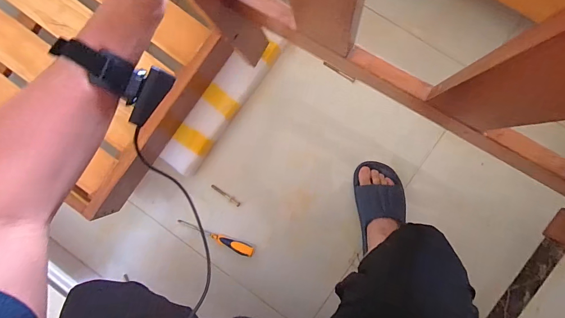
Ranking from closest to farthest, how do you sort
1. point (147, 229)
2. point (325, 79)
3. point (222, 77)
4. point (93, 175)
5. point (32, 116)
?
point (32, 116) < point (93, 175) < point (222, 77) < point (147, 229) < point (325, 79)

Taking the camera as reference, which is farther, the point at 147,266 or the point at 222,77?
the point at 147,266

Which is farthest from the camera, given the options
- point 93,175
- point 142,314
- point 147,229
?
point 147,229

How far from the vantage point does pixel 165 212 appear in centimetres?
88.9

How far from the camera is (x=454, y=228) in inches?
32.39

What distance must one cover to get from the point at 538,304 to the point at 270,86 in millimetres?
914

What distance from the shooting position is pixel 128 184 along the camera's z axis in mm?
773

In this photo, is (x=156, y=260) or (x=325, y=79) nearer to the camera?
(x=156, y=260)

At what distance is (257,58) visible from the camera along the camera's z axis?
2.445 feet

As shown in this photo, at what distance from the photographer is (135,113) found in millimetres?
362

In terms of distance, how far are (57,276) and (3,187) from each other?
0.57 metres

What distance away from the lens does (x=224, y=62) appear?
2.607 ft

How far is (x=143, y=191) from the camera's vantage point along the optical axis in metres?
0.89

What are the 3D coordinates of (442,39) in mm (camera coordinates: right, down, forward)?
(378, -282, 762)

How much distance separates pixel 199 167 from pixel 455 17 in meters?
0.71

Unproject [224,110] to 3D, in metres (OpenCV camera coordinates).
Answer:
(-0.145, -0.121, 0.813)

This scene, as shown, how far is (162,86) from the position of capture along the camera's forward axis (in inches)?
14.40

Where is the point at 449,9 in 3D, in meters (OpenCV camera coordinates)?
(0.376, -0.337, 0.729)

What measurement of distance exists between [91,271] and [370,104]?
0.98 m

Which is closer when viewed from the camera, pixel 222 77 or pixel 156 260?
pixel 222 77

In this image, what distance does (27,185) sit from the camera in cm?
29.2

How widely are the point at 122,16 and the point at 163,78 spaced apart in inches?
2.87

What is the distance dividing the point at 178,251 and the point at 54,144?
67.0 cm
